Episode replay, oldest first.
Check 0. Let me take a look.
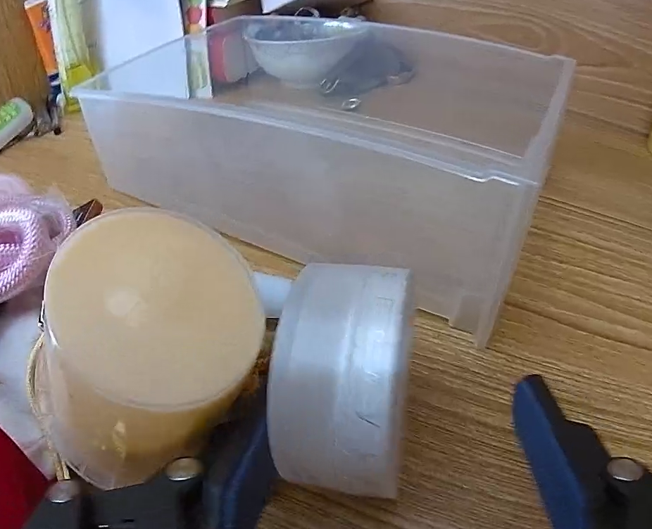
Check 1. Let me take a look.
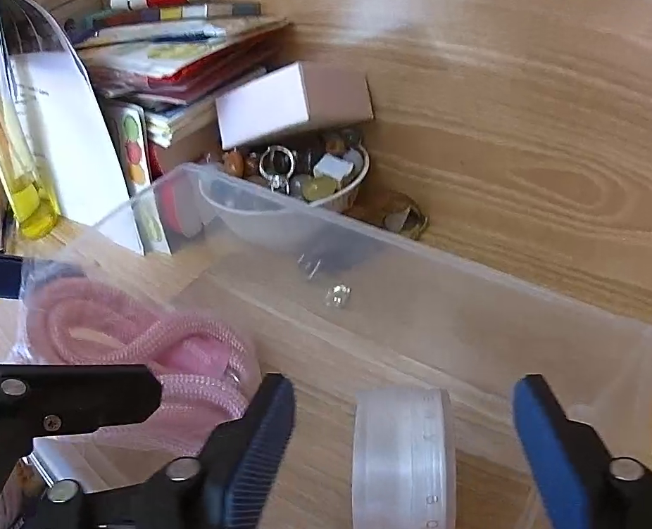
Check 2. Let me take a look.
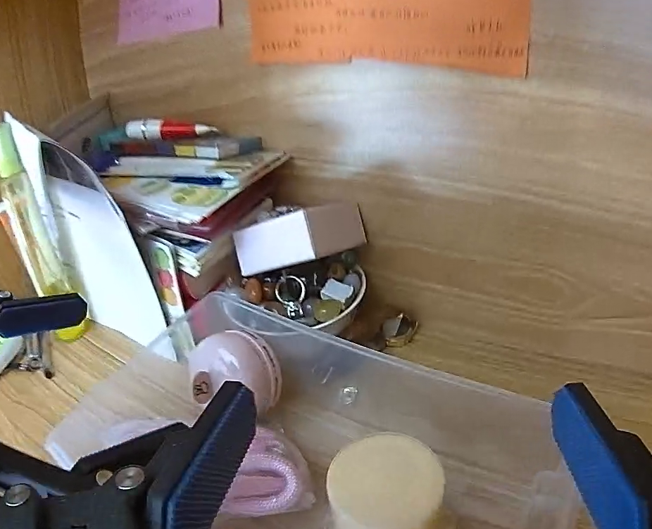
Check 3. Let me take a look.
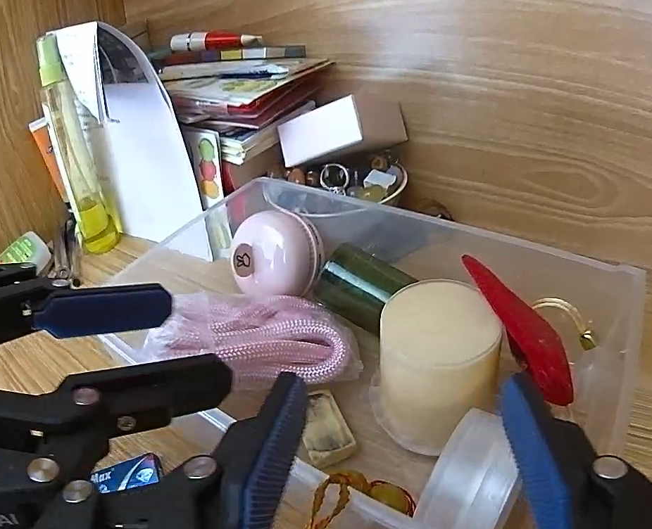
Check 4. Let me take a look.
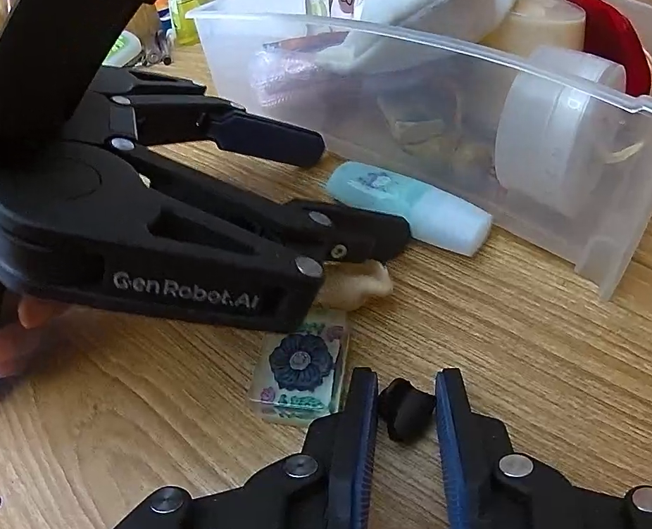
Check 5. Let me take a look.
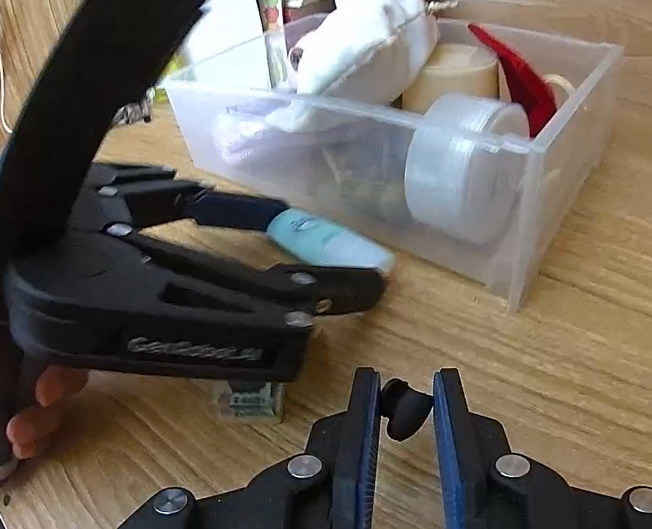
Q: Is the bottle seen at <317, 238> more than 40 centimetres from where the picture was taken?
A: No.
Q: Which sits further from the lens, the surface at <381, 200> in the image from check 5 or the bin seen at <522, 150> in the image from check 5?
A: surface at <381, 200> in the image from check 5
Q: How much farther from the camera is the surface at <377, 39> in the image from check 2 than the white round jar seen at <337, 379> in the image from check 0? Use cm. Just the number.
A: 17.5
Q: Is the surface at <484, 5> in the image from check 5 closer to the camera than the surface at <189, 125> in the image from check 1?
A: No.
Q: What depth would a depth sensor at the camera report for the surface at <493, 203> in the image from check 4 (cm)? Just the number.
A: 15.8
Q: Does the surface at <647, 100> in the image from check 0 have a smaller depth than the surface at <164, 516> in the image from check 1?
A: No.
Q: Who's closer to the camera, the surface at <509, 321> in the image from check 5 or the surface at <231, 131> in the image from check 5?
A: surface at <509, 321> in the image from check 5
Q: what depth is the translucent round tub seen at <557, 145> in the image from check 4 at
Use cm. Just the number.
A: 11.7
